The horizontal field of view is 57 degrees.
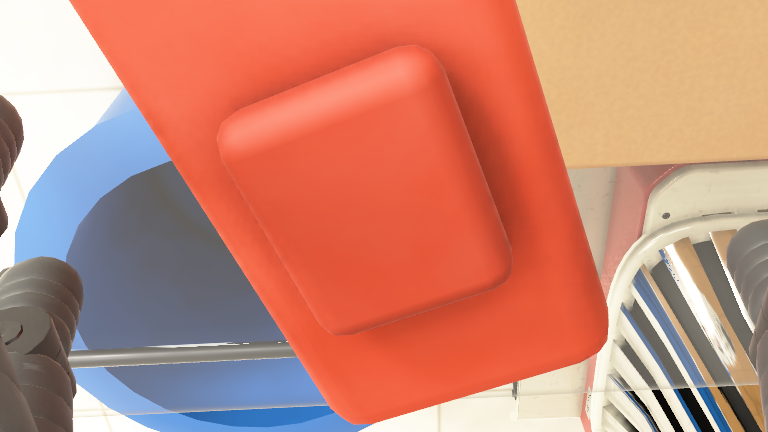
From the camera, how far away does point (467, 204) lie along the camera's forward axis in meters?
0.119

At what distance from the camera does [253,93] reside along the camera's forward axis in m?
0.120

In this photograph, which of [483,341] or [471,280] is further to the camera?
[483,341]

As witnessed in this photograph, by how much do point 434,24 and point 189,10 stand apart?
0.129 ft

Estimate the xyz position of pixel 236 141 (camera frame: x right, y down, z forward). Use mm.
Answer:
(-24, -12, 113)

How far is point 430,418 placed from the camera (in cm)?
128.6

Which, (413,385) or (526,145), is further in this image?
(413,385)

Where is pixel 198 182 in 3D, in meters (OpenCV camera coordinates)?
(-0.034, -0.006, 0.130)

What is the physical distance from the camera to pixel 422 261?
12.5cm

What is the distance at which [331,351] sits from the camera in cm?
15.2

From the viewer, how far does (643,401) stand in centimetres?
81.2

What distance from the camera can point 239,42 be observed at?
11.5 cm

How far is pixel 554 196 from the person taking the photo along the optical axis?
0.441ft

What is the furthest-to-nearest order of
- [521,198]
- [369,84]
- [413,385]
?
[413,385] > [521,198] > [369,84]

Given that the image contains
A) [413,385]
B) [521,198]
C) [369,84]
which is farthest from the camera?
[413,385]

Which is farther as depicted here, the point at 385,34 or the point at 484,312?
the point at 484,312

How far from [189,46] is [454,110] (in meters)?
0.045

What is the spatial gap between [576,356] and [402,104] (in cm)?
7.7

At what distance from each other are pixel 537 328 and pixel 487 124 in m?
0.050

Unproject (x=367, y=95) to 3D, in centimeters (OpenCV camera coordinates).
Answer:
(-0.3, -1.9, 10.8)

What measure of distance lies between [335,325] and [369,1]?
2.32 inches

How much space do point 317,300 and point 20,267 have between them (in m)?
0.061

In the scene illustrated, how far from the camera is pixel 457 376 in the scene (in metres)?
0.157
